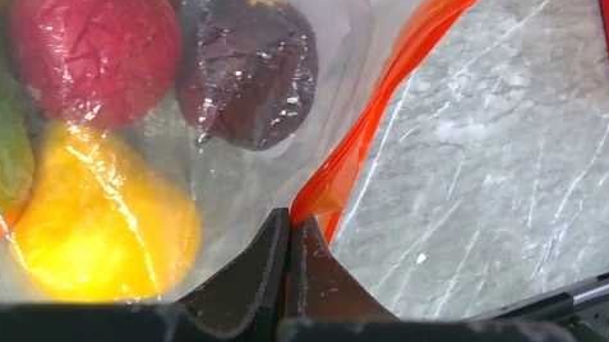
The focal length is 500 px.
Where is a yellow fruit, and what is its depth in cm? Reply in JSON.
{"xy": [106, 232], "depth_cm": 20.5}
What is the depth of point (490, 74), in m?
0.352
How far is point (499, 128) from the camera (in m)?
0.374
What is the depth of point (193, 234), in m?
0.234
